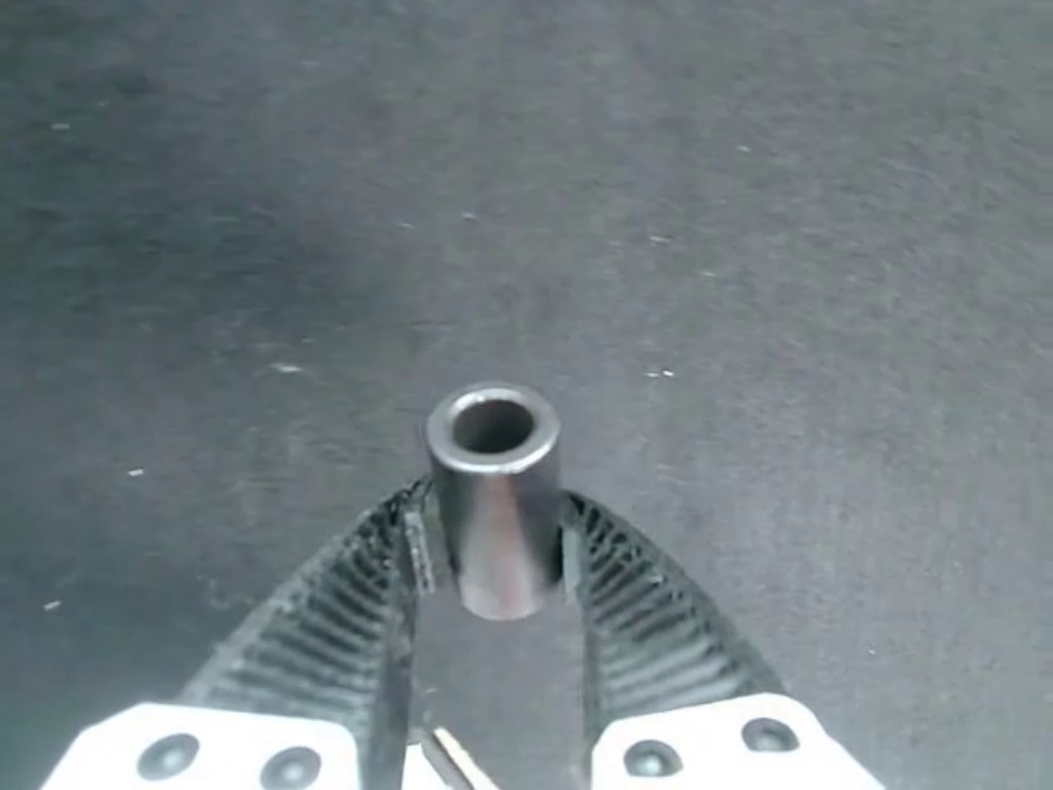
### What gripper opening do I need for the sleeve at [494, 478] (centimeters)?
1.8cm

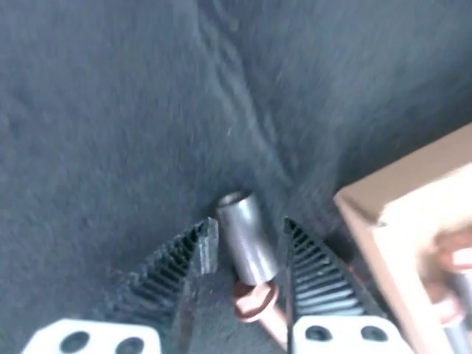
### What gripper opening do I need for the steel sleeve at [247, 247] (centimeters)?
1.6cm

